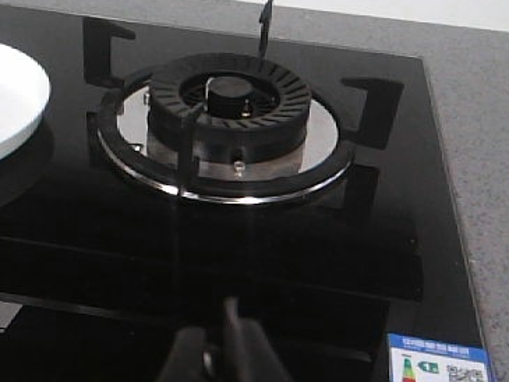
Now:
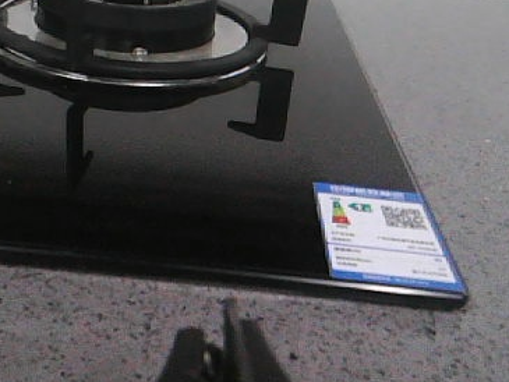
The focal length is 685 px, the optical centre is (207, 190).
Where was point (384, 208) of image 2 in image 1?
[449, 368]
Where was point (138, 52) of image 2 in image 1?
[237, 166]
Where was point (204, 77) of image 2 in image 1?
[294, 192]
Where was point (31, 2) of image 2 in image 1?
[144, 94]
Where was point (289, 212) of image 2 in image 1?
[364, 370]
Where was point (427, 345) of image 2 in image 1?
out of view
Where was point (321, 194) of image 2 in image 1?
[394, 349]
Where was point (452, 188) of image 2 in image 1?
out of view
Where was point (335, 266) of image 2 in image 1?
out of view
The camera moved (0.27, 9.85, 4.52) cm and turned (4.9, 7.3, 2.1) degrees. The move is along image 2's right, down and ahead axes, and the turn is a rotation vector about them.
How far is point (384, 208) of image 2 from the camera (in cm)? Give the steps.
In image 1: (449, 368)
Lens distortion: small
Without the rotation = (449, 368) rotated by (-4.9, -7.3, -2.1) degrees = (367, 417)
Parallax in y = 417 - 208 = 209 px
Pixels from centre = 417 - 190 = 227 px
Depth = (focal length * move down - pixels from centre * move ahead) / parallax = (685 * 9.85 - 227 * 4.52) / 209 = (6747.25 - 1026.04) / 209 = 5721.21 / 209 = 27.4 cm
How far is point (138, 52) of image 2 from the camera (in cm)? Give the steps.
In image 1: (237, 166)
Lens distortion: small
Without the rotation = (237, 166) rotated by (-4.9, -7.3, -2.1) degrees = (150, 225)
Parallax in y = 225 - 52 = 173 px
Pixels from centre = 225 - 190 = 35 px
Depth = (focal length * move down - pixels from centre * move ahead) / parallax = (685 * 9.85 - 35 * 4.52) / 173 = (6747.25 - 158.2) / 173 = 6589.05 / 173 = 38.1 cm
